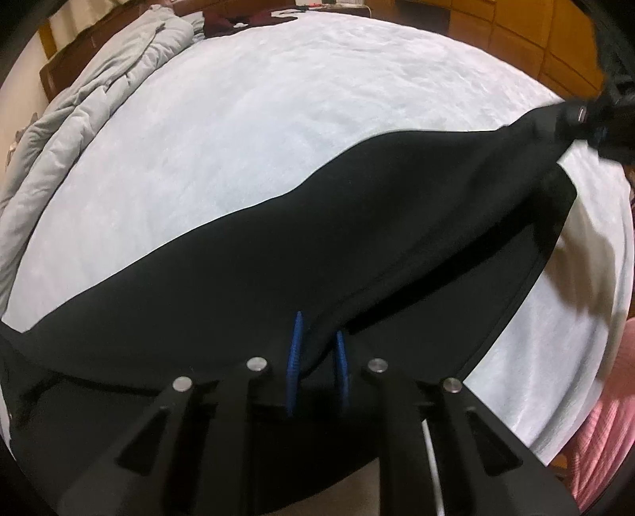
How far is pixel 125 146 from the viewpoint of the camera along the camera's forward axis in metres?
0.30

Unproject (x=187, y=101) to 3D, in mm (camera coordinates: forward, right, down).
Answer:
(331, -242, -295)

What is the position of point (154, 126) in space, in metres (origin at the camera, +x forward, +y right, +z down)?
(0.309, -0.291, -0.238)

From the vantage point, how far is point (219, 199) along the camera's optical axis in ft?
0.62

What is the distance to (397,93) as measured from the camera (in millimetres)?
237

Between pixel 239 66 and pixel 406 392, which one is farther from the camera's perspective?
pixel 239 66

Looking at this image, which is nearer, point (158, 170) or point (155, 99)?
point (158, 170)

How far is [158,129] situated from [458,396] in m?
0.47

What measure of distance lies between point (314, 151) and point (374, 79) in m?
0.18

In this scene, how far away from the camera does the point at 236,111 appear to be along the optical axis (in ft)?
0.88

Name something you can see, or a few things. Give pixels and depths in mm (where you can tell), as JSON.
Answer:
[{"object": "white bed cover", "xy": [277, 118], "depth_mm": 241}, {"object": "rumpled grey quilt", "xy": [99, 95]}, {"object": "pink cloth", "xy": [603, 436]}]

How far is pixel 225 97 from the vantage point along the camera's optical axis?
30.3 cm

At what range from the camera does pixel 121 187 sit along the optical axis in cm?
23.5

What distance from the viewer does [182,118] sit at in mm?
297

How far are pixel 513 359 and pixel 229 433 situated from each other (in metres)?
0.16

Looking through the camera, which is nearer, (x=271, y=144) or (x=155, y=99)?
(x=271, y=144)

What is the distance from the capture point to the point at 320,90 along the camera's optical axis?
26.3 cm

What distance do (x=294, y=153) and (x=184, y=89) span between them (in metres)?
0.43
